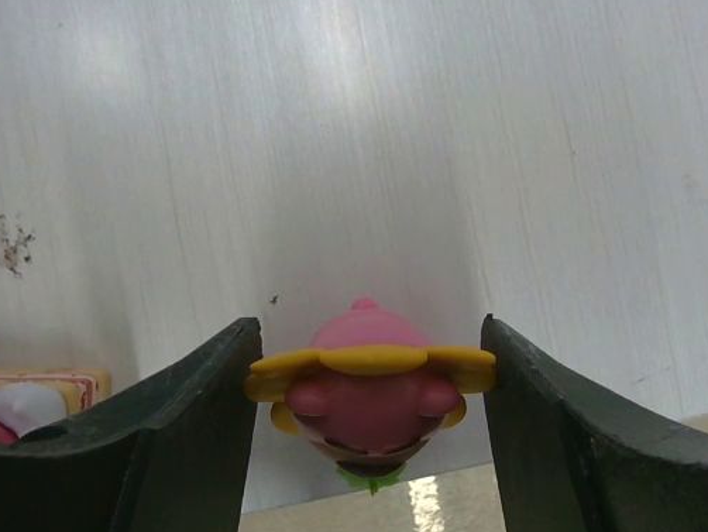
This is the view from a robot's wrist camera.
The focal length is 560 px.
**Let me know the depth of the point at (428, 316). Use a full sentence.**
From where the picture was taken, the point at (428, 316) is about 0.168 m away.

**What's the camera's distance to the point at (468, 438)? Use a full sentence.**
From the lens, the point at (468, 438) is about 0.167 m away.

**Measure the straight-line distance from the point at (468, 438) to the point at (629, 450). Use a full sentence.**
Taking depth into account, the point at (468, 438) and the point at (629, 450) are 0.110 m apart.

